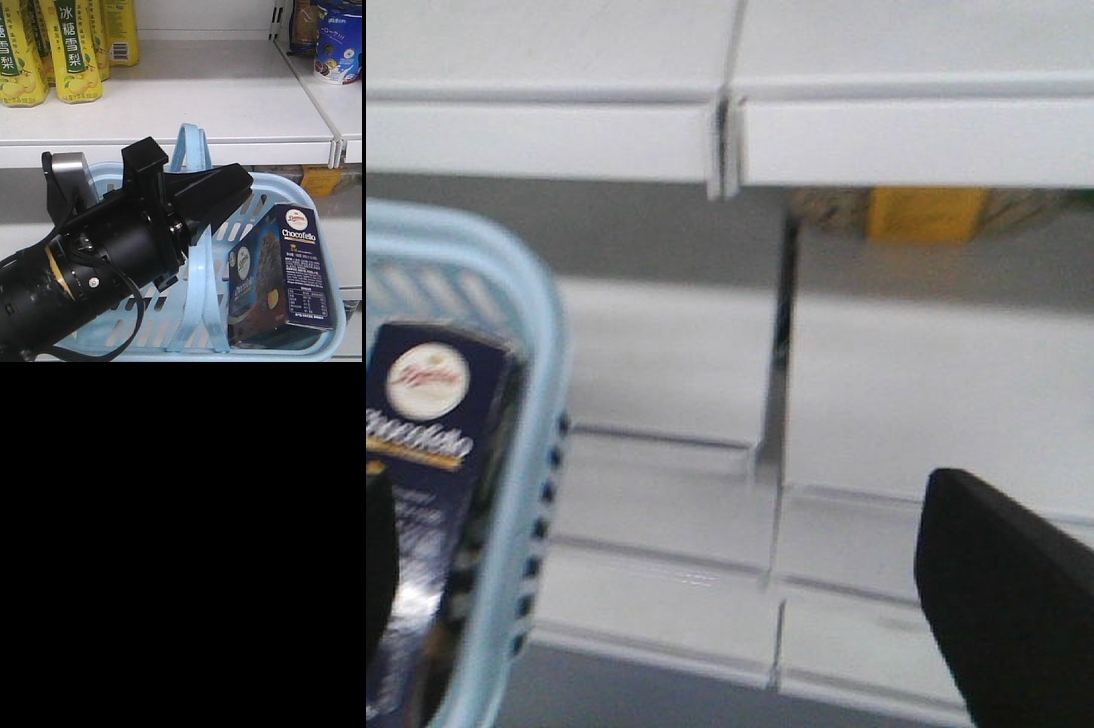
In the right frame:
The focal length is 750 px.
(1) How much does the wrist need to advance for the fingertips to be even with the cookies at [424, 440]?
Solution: Around 9.8 cm
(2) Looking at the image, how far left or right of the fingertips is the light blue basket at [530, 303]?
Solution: 4.2 cm left
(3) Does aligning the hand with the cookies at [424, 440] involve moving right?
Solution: No
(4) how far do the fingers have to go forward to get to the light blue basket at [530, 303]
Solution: Around 14.0 cm
